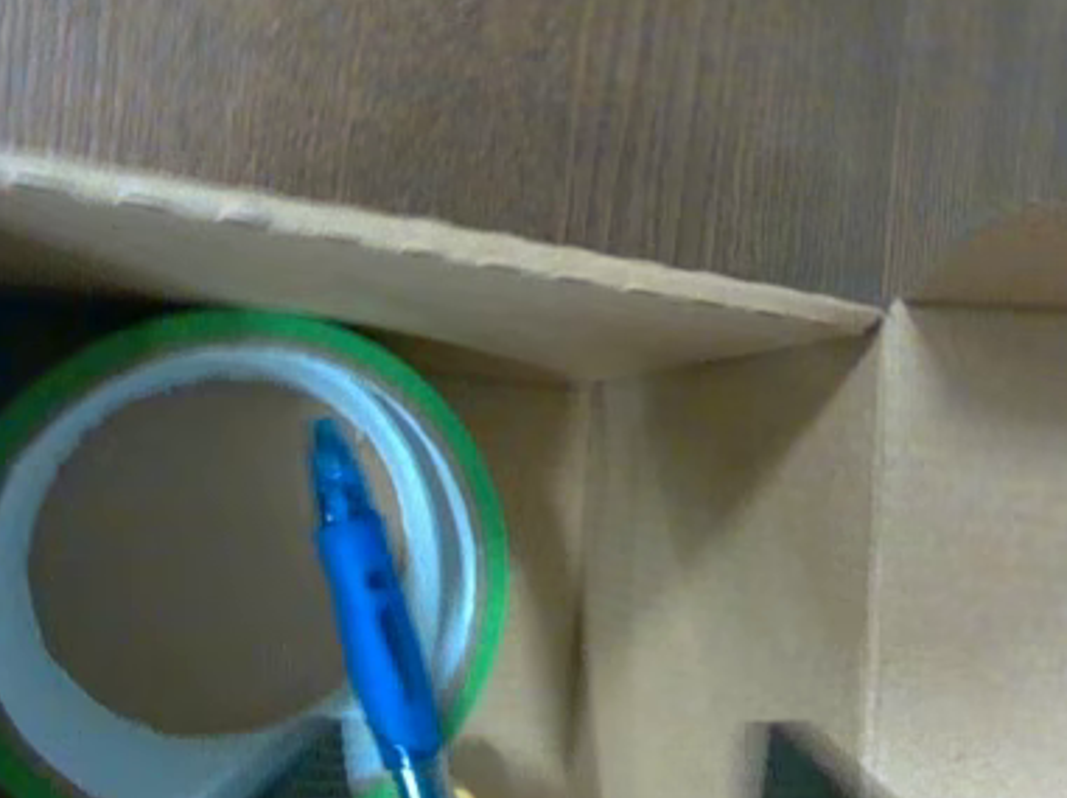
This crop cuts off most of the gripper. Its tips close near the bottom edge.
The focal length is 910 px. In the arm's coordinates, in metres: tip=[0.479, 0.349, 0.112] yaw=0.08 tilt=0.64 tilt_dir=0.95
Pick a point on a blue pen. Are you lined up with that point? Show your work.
Blue pen: pixel (382, 651)
Spot straight below the gripper: (409, 659)
Offset right in the picture: about -0.004 m
Offset up in the picture: about 0.001 m
Picture right, in the arm's axes = (cos(yaw), sin(yaw)) = (cos(0.08), sin(0.08)) = (0.997, 0.080)
Picture up, in the arm's axes = (-sin(yaw), cos(yaw)) = (-0.080, 0.997)
Move = offset right * picture right + offset up * picture up = -0.004 * (0.997, 0.080) + 0.001 * (-0.080, 0.997) = (-0.004, 0.001) m
Goal = tip + move = (0.479, 0.349) + (-0.004, 0.001) = (0.475, 0.350) m
Length of the move = sqrt((-0.004)^2 + 0.001^2) = 0.004 m
Lined up (within 0.02 m)? 0.004 < 0.02, so yes
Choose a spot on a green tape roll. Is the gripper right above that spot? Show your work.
Green tape roll: pixel (225, 331)
Spot straight below the gripper: (409, 659)
Offset right in the picture: about -0.028 m
Offset up in the picture: about 0.052 m
Picture right, in the arm's axes = (cos(yaw), sin(yaw)) = (cos(0.08), sin(0.08)) = (0.997, 0.080)
Picture up, in the arm's axes = (-sin(yaw), cos(yaw)) = (-0.080, 0.997)
Move = offset right * picture right + offset up * picture up = -0.028 * (0.997, 0.080) + 0.052 * (-0.080, 0.997) = (-0.032, 0.050) m
Goal = tip + move = (0.479, 0.349) + (-0.032, 0.050) = (0.447, 0.399) m
Length of the move = sqrt((-0.032)^2 + 0.050^2) = 0.059 m
Lined up (within 0.02 m)? 0.059 >= 0.02, so no
